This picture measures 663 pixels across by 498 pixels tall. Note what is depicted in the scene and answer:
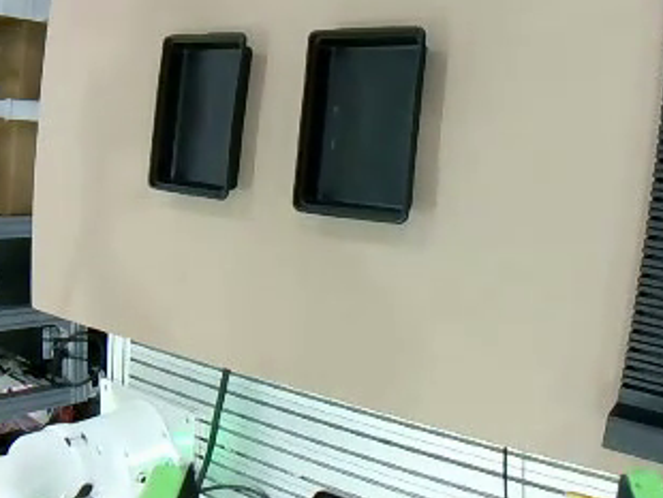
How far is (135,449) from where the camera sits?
3.683 ft

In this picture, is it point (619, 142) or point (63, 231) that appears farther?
point (63, 231)

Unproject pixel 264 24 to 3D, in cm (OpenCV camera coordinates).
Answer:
(-8.0, -25.9, 85.8)

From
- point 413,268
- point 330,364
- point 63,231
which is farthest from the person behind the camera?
point 63,231

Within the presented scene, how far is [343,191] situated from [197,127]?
0.23 meters

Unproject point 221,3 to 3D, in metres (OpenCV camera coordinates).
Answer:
(-0.137, -0.299, 0.897)

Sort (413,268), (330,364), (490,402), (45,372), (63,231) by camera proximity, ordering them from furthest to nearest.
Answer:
1. (45,372)
2. (63,231)
3. (330,364)
4. (413,268)
5. (490,402)

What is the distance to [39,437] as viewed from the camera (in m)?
1.05

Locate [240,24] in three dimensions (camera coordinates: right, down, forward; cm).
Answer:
(-11.0, -26.6, 88.1)

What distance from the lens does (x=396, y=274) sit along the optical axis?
76.2 cm

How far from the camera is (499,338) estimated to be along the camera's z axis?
69.6cm

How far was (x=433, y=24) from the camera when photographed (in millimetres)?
727

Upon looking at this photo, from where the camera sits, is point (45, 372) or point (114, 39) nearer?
point (114, 39)

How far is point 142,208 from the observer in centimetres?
99.3

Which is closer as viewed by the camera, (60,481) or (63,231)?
(60,481)

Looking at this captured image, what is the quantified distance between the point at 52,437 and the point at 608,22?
91.9 cm

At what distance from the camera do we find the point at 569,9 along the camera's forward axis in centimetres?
64.2

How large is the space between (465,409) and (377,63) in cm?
35.8

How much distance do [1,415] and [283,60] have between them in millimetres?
1746

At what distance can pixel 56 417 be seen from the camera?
248.1cm

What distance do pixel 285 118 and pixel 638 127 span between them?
0.39 m

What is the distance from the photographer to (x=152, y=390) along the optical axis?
47.30 inches

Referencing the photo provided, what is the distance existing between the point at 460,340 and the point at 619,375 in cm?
15.9
